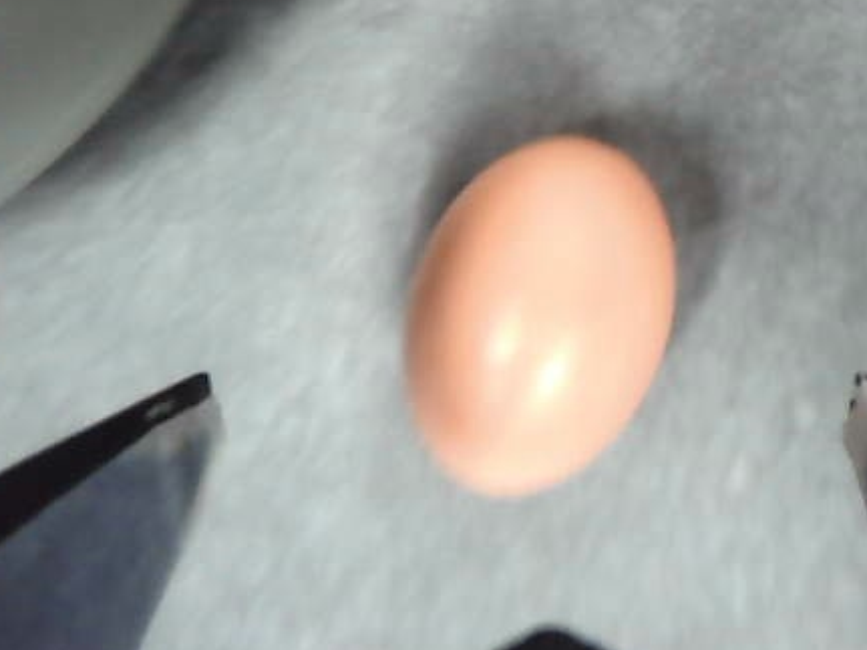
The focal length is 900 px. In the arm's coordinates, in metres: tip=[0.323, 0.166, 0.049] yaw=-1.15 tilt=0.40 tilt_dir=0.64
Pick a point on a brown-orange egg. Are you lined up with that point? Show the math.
Brown-orange egg: pixel (542, 312)
Going straight down, the gripper lands at: (539, 390)
Offset right in the picture: about 0.000 m
Offset up in the picture: about 0.012 m
Picture right, in the arm's axes = (cos(yaw), sin(yaw)) = (cos(-1.15), sin(-1.15)) = (0.408, -0.913)
Picture up, in the arm's axes = (-sin(yaw), cos(yaw)) = (0.913, 0.408)
Move = offset right * picture right + offset up * picture up = 0.000 * (0.408, -0.913) + 0.012 * (0.913, 0.408) = (0.011, 0.005) m
Goal = tip + move = (0.323, 0.166) + (0.011, 0.005) = (0.334, 0.171) m
Distance to move = sqrt(0.011^2 + 0.005^2) = 0.012 m
Lined up (within 0.02 m)? 0.012 < 0.02, so yes
